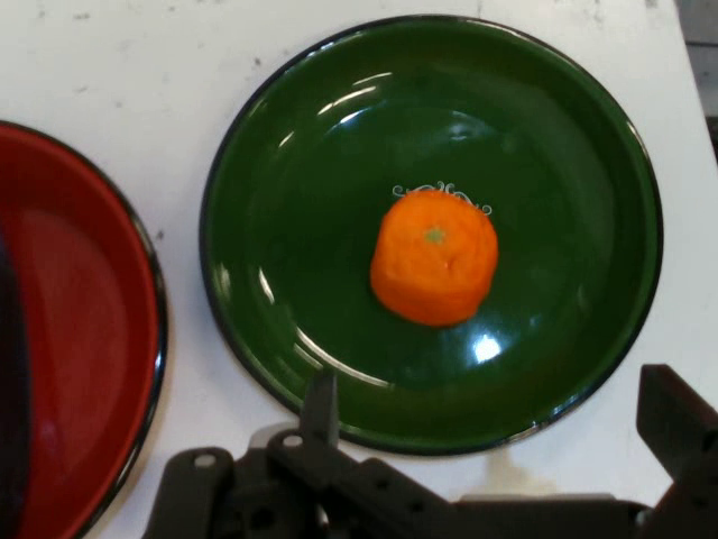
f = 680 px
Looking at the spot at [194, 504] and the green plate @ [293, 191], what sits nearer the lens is the spot at [194, 504].
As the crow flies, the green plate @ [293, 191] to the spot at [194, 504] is 278 millimeters.
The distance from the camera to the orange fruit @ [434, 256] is 311 millimeters.
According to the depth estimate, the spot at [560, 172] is 367 millimeters from the camera.
